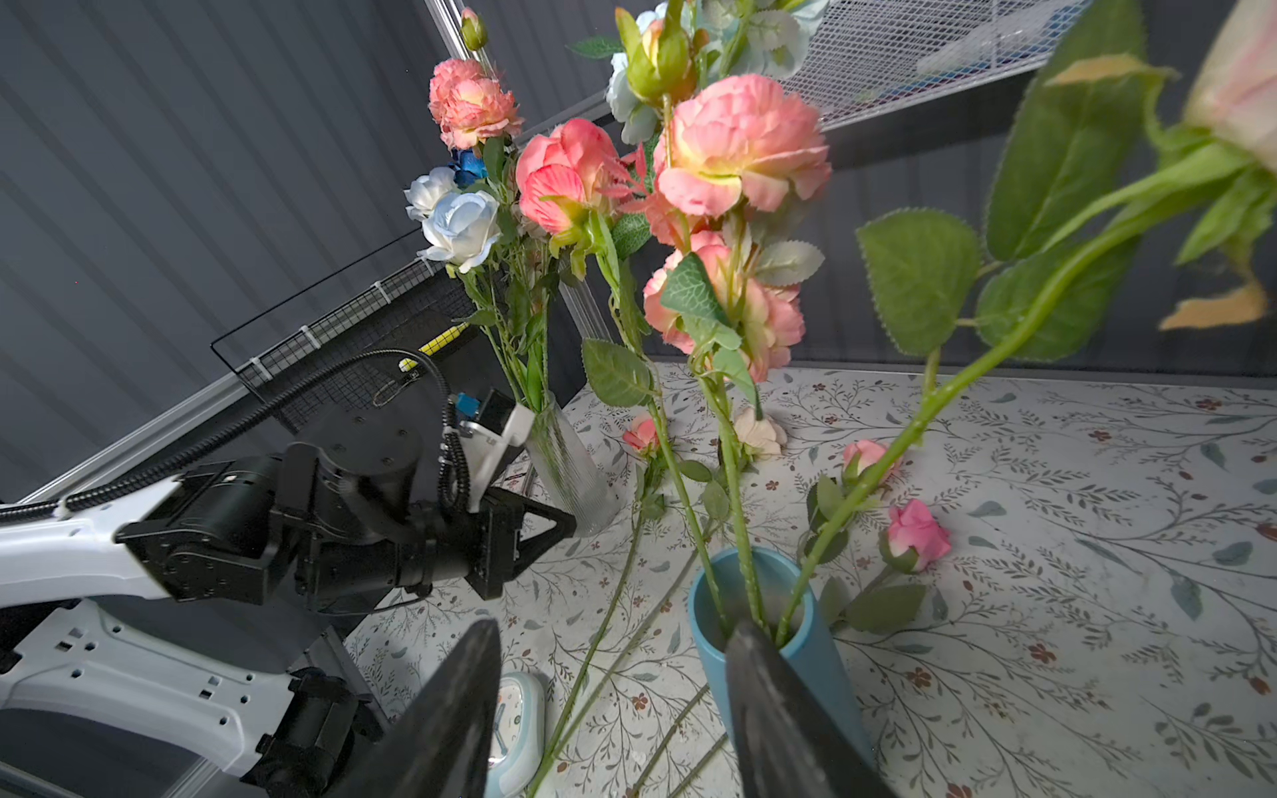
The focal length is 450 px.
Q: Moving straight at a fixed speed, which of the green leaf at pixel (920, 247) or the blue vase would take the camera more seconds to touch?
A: the blue vase
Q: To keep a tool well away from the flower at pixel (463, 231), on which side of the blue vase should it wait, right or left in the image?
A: right
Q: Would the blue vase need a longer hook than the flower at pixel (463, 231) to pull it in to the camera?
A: no
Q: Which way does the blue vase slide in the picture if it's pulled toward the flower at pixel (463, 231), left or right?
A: left
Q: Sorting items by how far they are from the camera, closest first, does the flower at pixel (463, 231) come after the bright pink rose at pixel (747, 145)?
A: yes
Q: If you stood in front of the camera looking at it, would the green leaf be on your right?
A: no
